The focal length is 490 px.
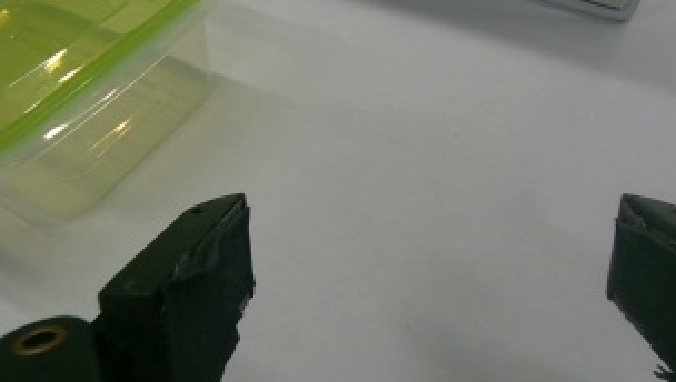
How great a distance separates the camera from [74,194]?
0.612 ft

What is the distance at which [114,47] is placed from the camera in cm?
15.4

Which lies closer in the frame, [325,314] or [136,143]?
[325,314]

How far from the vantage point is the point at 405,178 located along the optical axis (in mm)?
175

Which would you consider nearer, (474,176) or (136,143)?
(474,176)

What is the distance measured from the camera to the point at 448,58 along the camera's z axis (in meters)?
0.209

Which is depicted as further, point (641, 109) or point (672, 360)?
point (641, 109)

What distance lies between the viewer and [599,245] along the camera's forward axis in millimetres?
152

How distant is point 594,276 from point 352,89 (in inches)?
4.64

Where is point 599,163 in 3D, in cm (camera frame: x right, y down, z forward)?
(9.7, -1.0, 17.0)

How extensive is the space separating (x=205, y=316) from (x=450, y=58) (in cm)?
16.7

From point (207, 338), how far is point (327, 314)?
76 mm

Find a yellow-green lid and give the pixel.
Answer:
(23, 34)

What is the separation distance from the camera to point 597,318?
139 mm

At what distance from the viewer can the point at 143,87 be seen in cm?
21.2

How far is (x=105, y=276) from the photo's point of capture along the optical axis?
16.7 cm

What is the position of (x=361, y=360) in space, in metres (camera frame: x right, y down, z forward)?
(0.007, 0.050, 0.141)

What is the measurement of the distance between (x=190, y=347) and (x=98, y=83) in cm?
10.4
